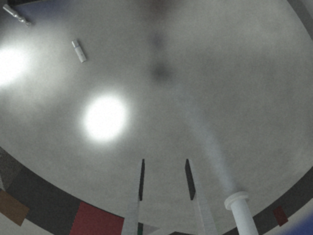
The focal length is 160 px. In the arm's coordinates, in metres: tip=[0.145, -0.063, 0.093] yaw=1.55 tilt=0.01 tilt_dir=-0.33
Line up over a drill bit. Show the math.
Drill bit: pixel (16, 15)
Spot straight below the gripper: (161, 105)
Gap right in the image ≈ -0.302 m
Gap up in the image ≈ 0.216 m
Image right, in the arm's axes = (cos(yaw), sin(yaw)) = (cos(1.55), sin(1.55)) = (0.021, 1.000)
Image up, in the arm's axes = (-sin(yaw), cos(yaw)) = (-1.000, 0.021)
Move = gap right × image right + gap up × image up = -0.302 × (0.021, 1.000) + 0.216 × (-1.000, 0.021) = (-0.222, -0.297) m
Target = tip + move = (0.145, -0.063) + (-0.222, -0.297) = (-0.077, -0.360) m
Length of the move = √((-0.222)² + (-0.297)²) = 0.371 m
Lined up before moving (within 0.02 m)? 0.371 ≥ 0.02, so no
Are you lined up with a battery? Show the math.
Battery: pixel (79, 51)
Spot straight below the gripper: (161, 105)
Gap right in the image ≈ -0.144 m
Gap up in the image ≈ 0.108 m
Image right, in the arm's axes = (cos(yaw), sin(yaw)) = (cos(1.55), sin(1.55)) = (0.021, 1.000)
Image up, in the arm's axes = (-sin(yaw), cos(yaw)) = (-1.000, 0.021)
Move = gap right × image right + gap up × image up = -0.144 × (0.021, 1.000) + 0.108 × (-1.000, 0.021) = (-0.111, -0.142) m
Target = tip + move = (0.145, -0.063) + (-0.111, -0.142) = (0.034, -0.205) m
Length of the move = √((-0.111)² + (-0.142)²) = 0.180 m
Lined up (within 0.02 m)? 0.180 ≥ 0.02, so no
